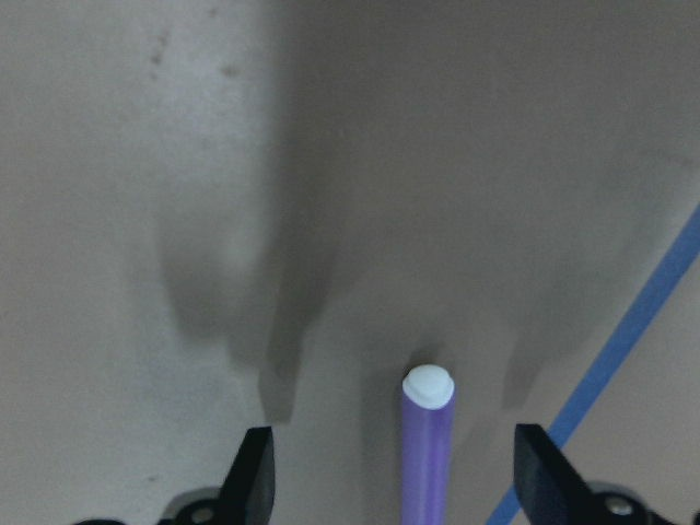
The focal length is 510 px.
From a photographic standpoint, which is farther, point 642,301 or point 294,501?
point 294,501

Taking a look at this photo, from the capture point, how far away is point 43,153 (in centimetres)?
11.3

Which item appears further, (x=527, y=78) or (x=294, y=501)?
(x=294, y=501)

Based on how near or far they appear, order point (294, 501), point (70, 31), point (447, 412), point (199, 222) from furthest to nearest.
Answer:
point (294, 501), point (447, 412), point (199, 222), point (70, 31)

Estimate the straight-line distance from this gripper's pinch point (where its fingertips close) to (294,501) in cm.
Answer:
4.6

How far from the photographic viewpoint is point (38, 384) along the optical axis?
14.2 cm

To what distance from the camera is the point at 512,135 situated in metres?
0.123

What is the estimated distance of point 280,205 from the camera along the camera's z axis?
0.410ft

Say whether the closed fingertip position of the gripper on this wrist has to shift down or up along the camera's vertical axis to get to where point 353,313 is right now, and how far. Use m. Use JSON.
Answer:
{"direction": "up", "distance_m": 0.044}

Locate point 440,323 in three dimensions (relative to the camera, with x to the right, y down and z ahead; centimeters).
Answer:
(2.6, 1.7, 14.9)

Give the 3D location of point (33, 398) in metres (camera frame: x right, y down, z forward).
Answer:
(-0.091, 0.038, 0.145)

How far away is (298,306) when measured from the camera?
140 mm

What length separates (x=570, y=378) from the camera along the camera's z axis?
0.543 ft

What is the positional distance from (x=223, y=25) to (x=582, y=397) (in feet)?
0.508

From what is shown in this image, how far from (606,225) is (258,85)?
0.323 feet

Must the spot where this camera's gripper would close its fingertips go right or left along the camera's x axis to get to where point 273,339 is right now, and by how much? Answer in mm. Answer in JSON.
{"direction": "left", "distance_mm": 35}

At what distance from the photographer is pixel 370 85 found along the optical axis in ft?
0.374

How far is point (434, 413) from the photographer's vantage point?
14.7 cm

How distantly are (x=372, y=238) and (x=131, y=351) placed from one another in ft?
0.242

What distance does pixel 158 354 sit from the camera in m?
0.142

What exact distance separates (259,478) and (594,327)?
10.8 centimetres

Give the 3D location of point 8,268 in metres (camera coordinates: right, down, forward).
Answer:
(-0.085, 0.001, 0.125)

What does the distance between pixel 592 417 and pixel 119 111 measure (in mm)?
172

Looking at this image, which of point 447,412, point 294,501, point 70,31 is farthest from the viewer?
point 294,501

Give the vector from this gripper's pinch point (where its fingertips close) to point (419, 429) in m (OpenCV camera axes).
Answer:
(0.008, -0.008, -0.008)

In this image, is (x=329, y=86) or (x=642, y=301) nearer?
(x=329, y=86)

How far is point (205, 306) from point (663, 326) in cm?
13.9
